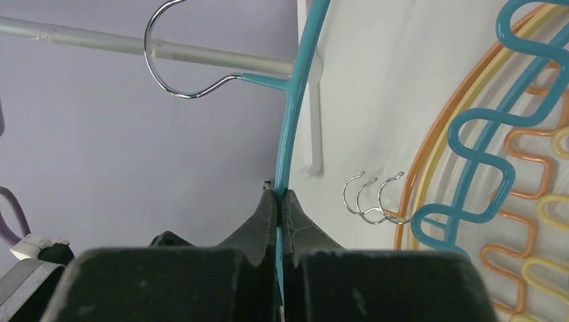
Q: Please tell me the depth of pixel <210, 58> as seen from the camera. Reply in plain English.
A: Pixel <210, 58> appears at a camera distance of 0.429 meters.
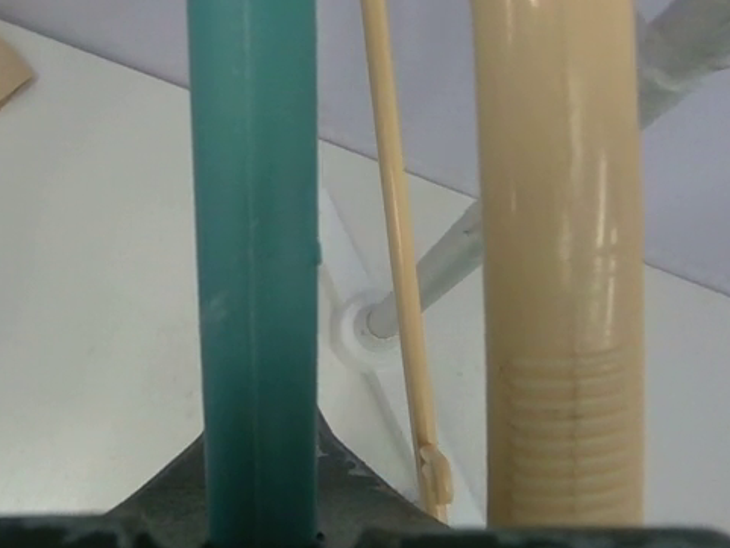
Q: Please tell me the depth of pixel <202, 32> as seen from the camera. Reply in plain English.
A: Pixel <202, 32> appears at a camera distance of 0.061 meters.
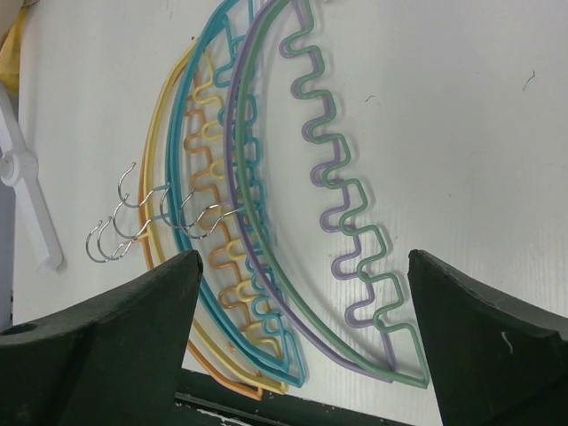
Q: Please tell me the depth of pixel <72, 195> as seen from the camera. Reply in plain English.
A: Pixel <72, 195> appears at a camera distance of 0.584 meters.
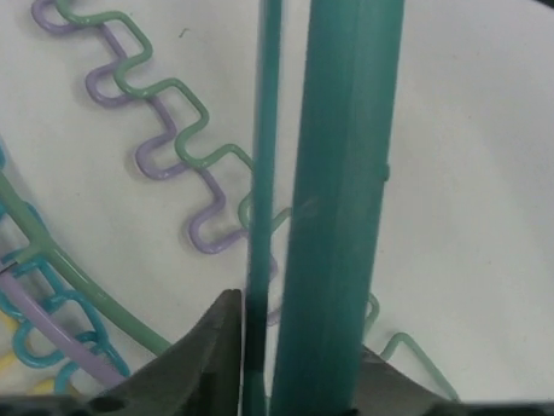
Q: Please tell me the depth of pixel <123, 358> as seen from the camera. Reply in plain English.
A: Pixel <123, 358> appears at a camera distance of 0.239 meters.
